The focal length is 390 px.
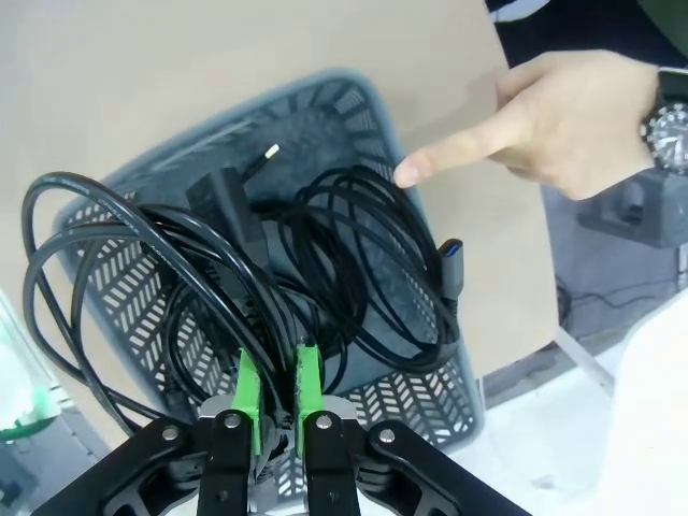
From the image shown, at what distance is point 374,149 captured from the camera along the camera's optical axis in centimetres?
24.9

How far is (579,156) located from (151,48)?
342mm

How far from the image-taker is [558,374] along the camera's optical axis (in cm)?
148.1

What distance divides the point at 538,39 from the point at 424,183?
49.6 cm

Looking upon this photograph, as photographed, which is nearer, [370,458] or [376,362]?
[370,458]

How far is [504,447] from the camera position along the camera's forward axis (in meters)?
1.303

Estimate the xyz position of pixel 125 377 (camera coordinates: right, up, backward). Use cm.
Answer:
(-24.7, -12.3, -38.2)

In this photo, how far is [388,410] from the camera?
1.198 feet

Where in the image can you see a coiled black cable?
(82, 292)

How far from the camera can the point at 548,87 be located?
18.4 centimetres

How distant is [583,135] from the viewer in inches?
7.24

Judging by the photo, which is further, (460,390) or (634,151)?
(460,390)

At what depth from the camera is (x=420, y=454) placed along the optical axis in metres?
0.088

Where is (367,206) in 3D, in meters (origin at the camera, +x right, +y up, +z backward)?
(0.014, 0.038, -0.242)

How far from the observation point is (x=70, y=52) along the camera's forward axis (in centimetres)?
26.1

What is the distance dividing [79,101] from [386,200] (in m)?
0.297

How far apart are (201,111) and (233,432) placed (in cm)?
29.4

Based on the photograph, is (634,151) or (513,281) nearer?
(634,151)
